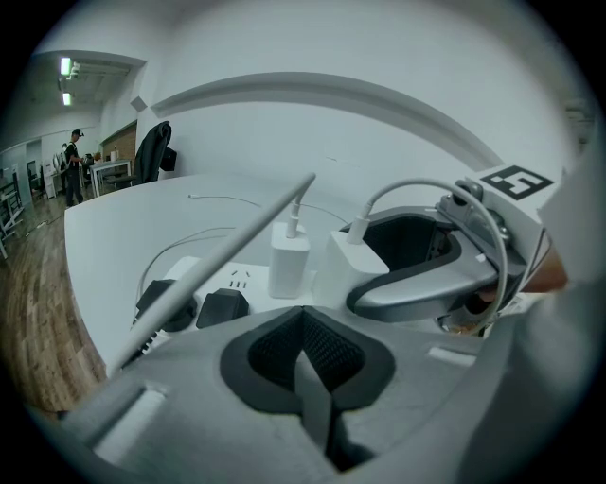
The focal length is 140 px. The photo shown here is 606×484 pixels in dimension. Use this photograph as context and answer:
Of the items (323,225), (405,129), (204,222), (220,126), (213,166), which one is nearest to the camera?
(204,222)

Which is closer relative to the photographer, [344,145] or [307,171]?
[344,145]

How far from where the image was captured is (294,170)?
1.005 metres

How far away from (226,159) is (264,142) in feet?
1.353

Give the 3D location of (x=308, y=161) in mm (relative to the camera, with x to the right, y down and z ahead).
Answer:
(40, -573, 951)

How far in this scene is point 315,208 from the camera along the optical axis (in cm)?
54.9

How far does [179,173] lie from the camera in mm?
1311

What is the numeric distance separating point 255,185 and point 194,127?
1297 millimetres

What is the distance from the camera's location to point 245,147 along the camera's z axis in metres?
1.018

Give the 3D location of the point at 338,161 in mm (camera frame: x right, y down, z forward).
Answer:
(248, -550, 899)

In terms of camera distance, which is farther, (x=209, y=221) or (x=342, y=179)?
(x=342, y=179)

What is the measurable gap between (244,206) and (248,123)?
103.0 cm

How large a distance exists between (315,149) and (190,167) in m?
1.377

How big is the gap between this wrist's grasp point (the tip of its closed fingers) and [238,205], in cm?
39.1

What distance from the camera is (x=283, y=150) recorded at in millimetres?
960

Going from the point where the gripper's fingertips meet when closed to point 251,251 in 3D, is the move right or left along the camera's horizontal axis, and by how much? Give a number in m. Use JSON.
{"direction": "left", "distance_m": 0.099}

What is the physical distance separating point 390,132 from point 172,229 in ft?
3.909

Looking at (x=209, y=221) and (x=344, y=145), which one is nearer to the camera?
(x=209, y=221)

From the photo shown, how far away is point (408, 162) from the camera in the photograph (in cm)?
76.3

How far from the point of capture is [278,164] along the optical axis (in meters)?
1.011

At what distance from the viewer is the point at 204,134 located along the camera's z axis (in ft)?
3.428

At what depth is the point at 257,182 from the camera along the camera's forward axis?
0.767 meters

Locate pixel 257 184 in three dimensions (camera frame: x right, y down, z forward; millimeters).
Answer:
(-244, -299, 718)

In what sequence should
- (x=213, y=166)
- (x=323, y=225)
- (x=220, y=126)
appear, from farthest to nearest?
(x=213, y=166) > (x=220, y=126) > (x=323, y=225)

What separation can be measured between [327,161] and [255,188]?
58.0cm

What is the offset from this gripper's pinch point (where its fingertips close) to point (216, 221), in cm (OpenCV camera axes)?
(-20.2, -9.5, 18.2)
